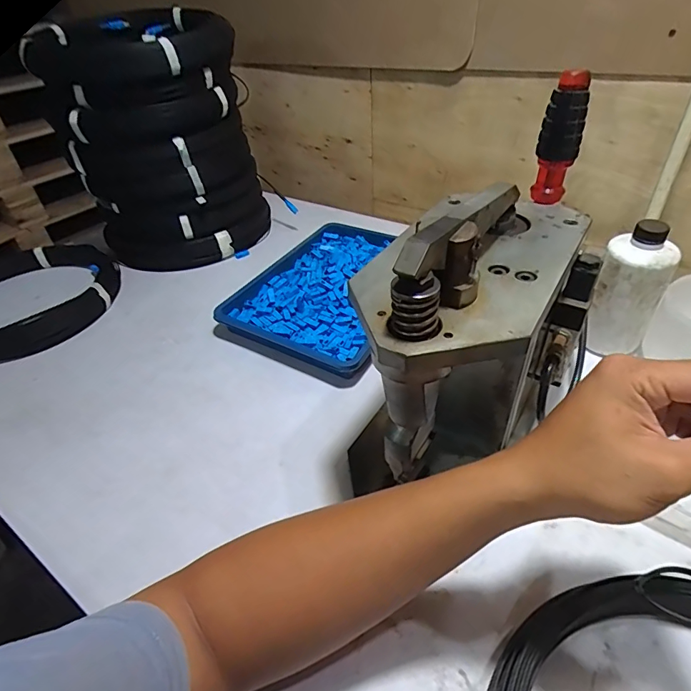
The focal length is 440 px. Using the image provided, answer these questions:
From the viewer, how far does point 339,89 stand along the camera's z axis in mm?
899

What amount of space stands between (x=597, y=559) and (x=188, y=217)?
709 mm

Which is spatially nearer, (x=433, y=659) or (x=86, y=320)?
(x=433, y=659)

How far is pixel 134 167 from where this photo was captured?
0.714 m

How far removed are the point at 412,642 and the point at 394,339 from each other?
242mm

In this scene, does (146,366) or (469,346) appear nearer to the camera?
(469,346)

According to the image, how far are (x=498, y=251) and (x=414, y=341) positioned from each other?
0.129 m

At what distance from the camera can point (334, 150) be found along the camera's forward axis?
998 millimetres

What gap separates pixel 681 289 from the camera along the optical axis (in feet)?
1.589

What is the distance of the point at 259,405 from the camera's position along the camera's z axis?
53.0 cm

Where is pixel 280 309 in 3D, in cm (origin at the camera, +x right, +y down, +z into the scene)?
(-9.7, -5.4, 65.1)

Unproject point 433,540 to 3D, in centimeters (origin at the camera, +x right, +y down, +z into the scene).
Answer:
(5.2, 11.4, 25.8)

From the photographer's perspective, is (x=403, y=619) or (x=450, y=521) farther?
(x=403, y=619)

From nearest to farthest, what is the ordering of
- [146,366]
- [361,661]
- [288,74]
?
[361,661], [146,366], [288,74]

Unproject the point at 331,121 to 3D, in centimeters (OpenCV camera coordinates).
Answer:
(-3.1, -49.0, 95.2)

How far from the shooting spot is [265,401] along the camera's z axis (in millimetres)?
534

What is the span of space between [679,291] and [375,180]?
65.0cm

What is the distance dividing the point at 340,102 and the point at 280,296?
19.80 inches

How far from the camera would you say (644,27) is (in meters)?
0.583

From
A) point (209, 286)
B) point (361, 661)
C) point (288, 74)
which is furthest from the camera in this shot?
point (288, 74)

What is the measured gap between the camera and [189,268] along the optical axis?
2.521ft

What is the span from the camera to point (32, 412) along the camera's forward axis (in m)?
0.560

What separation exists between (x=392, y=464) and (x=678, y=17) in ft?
2.244
